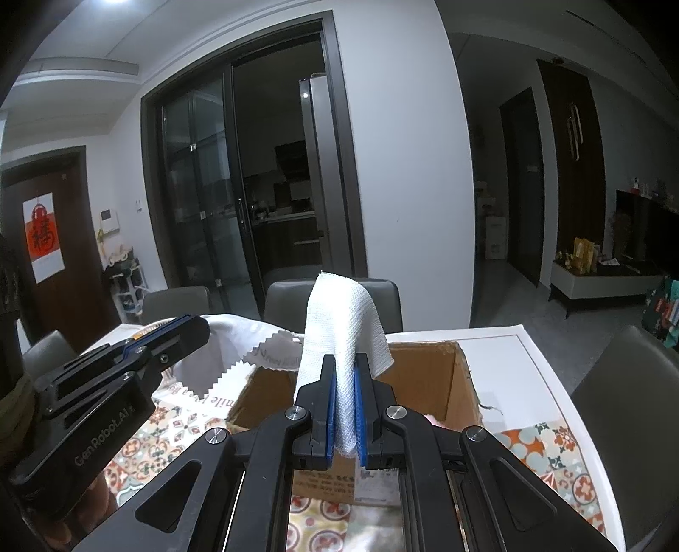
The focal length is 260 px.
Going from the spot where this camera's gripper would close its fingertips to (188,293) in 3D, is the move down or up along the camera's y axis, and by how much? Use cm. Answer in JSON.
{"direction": "up", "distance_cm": 3.4}

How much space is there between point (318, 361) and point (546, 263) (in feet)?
9.043

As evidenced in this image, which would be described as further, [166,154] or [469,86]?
[469,86]

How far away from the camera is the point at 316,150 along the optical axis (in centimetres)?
139.7

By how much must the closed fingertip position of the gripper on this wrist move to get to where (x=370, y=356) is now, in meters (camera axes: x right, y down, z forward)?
(0.013, -0.004, 0.002)

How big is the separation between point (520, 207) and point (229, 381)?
328.4cm

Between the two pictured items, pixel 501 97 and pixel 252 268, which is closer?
pixel 252 268

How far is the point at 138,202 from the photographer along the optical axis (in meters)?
1.486

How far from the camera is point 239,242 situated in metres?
1.617

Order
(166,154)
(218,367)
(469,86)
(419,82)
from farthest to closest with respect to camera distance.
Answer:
(469,86) → (166,154) → (419,82) → (218,367)

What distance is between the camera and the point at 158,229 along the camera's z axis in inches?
62.34

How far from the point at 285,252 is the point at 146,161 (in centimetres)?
229.9

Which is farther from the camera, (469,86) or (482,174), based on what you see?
(482,174)

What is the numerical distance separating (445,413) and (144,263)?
230.4 centimetres

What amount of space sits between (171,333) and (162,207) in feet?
6.736

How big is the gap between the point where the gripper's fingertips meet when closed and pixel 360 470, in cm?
13.4

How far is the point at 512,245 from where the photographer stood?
282.9 cm

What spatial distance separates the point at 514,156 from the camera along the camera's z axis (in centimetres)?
230.9

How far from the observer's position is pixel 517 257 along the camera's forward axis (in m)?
2.693

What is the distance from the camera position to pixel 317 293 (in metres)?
0.150

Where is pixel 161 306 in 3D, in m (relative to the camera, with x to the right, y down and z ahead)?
(-0.643, 0.049, 0.762)

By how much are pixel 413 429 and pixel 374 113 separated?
4.452 ft

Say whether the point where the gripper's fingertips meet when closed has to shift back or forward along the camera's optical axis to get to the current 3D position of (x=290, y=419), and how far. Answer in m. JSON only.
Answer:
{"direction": "back", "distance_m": 0.055}

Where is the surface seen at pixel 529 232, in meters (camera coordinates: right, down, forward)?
(2.067, -0.667, 2.323)

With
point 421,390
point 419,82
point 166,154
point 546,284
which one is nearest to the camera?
point 421,390

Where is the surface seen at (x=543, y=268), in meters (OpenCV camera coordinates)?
(2.009, -0.244, 2.056)

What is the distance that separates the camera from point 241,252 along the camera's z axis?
1.649m
